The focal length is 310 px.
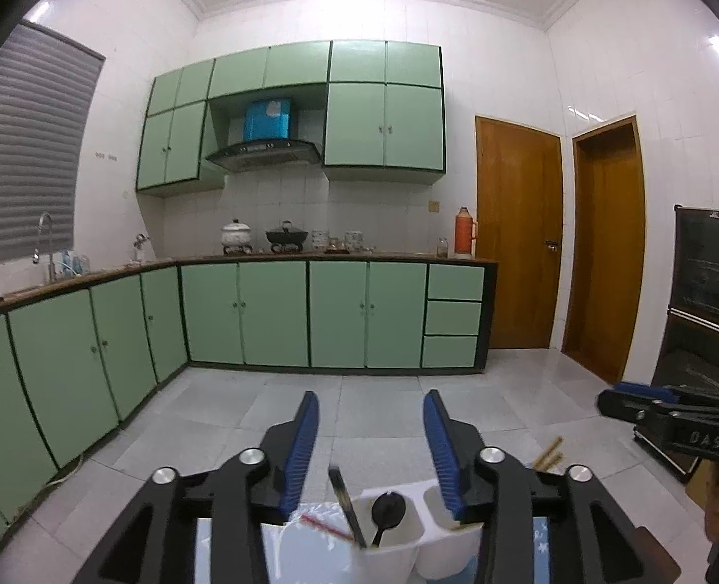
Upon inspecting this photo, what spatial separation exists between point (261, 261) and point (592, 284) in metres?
2.718

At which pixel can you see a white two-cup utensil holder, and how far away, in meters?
[396, 553], 0.193 meters

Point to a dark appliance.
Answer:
[709,298]

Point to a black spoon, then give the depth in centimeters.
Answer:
[386,516], 24.8 centimeters

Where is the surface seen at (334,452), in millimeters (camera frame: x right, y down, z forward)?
(-113, 693, 1192)

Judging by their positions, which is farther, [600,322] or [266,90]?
[600,322]

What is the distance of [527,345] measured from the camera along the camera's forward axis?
8.217 ft

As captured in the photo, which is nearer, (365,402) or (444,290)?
(365,402)

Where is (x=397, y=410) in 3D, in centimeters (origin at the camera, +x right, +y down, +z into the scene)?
(20.1, 63.4, 153.9)

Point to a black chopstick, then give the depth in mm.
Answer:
(346,508), 173 mm

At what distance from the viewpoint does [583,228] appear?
2.150 meters

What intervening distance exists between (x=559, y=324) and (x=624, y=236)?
3.520 feet

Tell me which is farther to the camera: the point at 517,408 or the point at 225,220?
the point at 225,220

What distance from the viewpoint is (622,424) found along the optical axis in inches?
44.92

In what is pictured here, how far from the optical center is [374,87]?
173.6 centimetres

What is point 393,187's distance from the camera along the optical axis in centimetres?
229.0

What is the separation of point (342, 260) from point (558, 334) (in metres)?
2.129

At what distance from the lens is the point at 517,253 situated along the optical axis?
93.28 inches

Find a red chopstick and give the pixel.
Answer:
[321,526]

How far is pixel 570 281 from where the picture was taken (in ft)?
7.456

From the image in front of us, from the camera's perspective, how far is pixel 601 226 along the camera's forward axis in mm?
2002

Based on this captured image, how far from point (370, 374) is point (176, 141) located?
225.9cm
